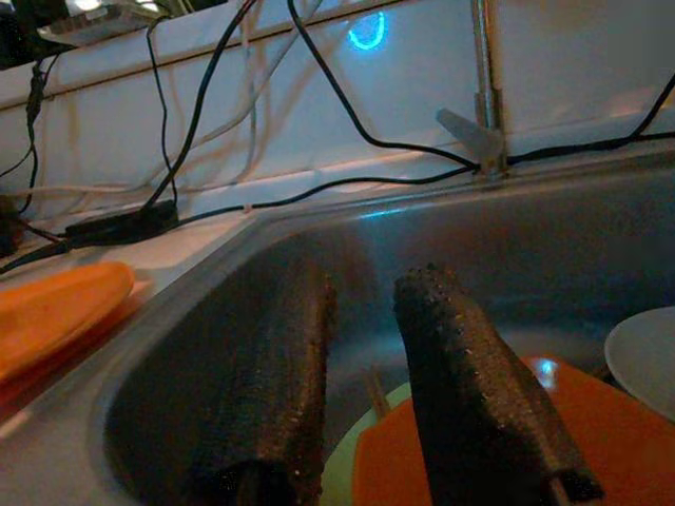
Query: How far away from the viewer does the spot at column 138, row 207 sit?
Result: 22.8 inches.
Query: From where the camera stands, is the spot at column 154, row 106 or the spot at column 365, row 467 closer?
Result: The spot at column 365, row 467.
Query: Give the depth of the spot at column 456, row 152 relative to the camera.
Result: 19.3 inches.
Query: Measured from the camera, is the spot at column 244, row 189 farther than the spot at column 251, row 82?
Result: Yes.
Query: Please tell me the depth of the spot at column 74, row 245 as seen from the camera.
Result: 20.7 inches.
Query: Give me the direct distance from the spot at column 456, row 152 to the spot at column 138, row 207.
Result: 16.7 inches.
